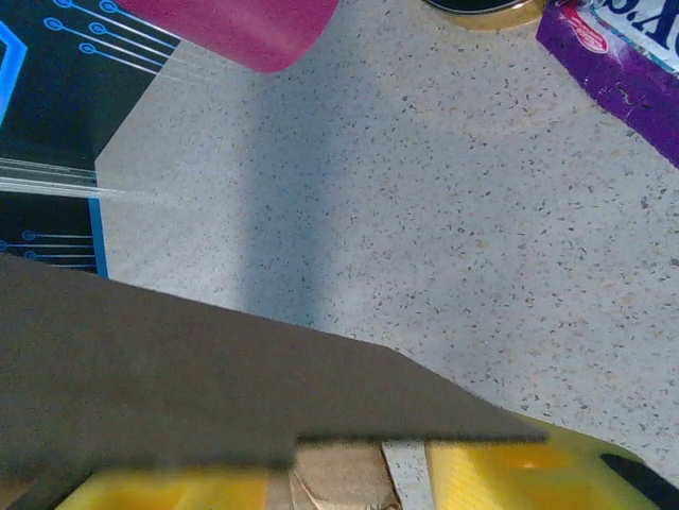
The z-distance from the camera to the purple snack packet near [626, 64] is 0.194 meters.
The z-distance from the camera to the spot at [362, 168] is 0.324 meters.
The z-distance from the camera to the spot at [300, 274] is 0.372 meters.
